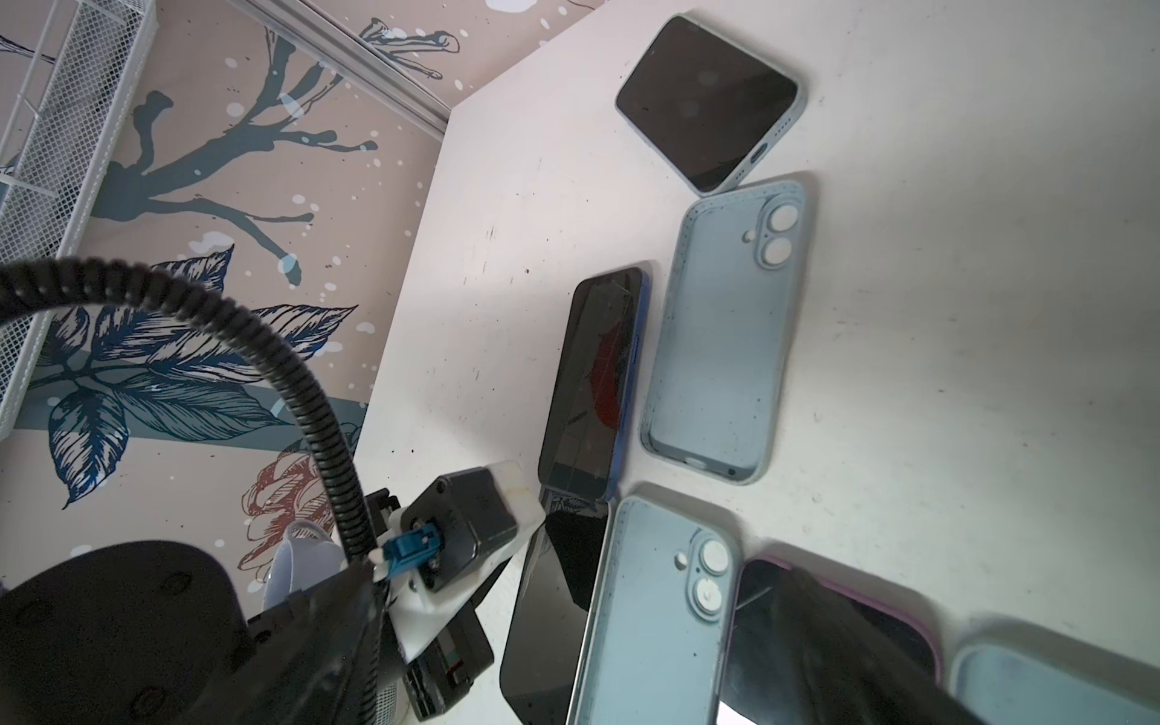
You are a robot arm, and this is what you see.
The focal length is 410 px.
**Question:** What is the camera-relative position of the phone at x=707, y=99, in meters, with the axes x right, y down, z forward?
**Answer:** (0.084, -0.157, 0.266)

